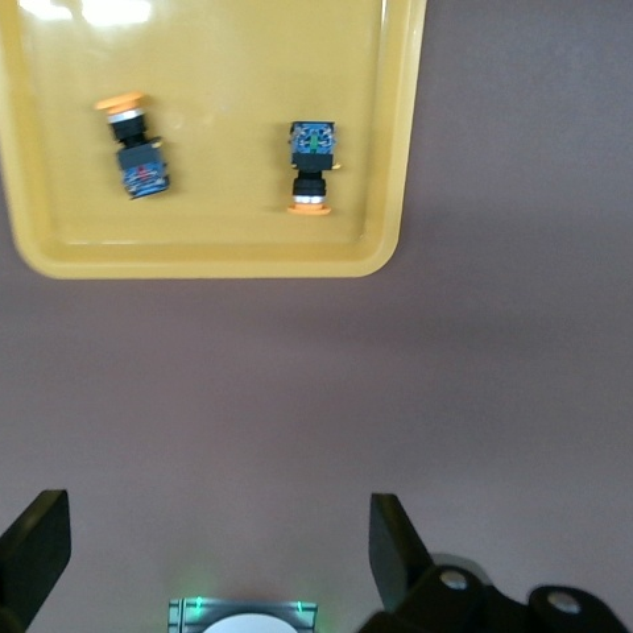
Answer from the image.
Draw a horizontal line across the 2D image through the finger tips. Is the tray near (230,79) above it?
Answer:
Yes
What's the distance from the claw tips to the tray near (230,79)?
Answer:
Approximately 36.2cm
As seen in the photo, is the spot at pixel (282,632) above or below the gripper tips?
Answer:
Below
